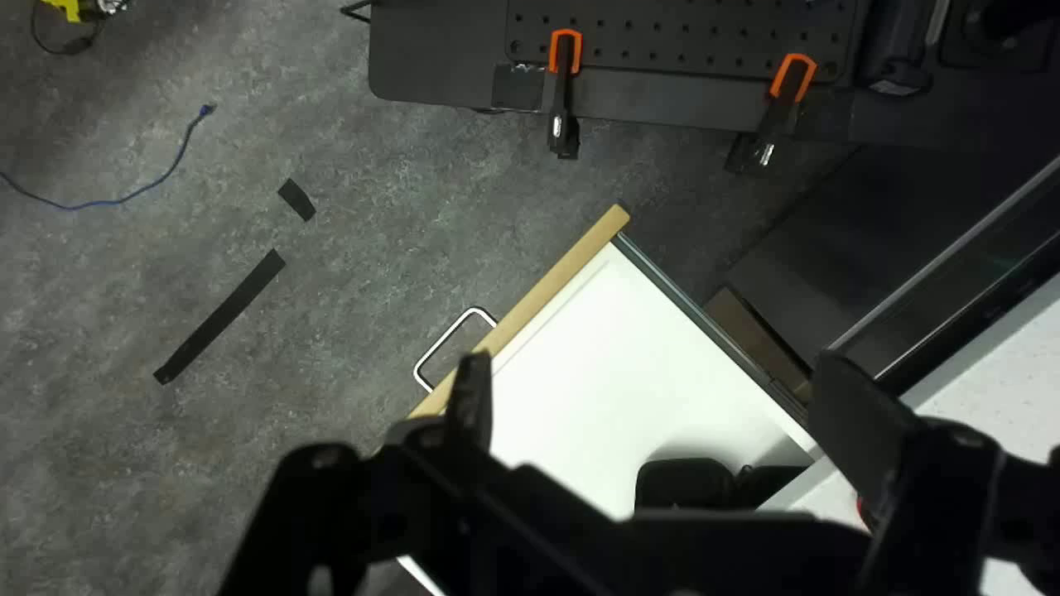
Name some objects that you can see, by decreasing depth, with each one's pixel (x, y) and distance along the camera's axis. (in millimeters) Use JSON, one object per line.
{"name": "black tape strip", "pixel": [268, 267], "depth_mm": 1483}
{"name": "black tape strip", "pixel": [290, 191], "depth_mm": 1438}
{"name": "black tape strip", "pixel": [518, 88], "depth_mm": 575}
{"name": "black orange clamp", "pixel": [749, 152], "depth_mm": 546}
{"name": "black orange clamp", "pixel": [565, 53], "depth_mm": 534}
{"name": "black perforated board", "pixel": [747, 39], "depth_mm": 504}

